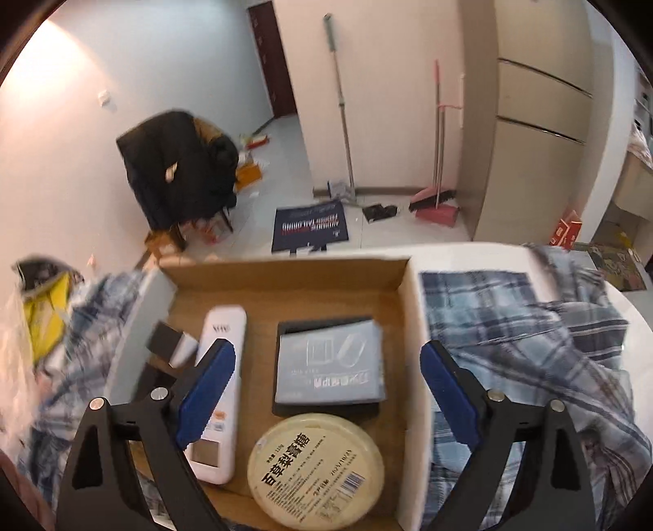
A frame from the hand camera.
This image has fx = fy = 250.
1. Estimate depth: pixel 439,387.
8.5 cm
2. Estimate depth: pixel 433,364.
9.2 cm
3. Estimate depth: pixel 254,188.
193.5 cm
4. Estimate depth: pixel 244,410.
15.9 cm
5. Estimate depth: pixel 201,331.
20.5 cm
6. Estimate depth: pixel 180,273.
21.9 cm
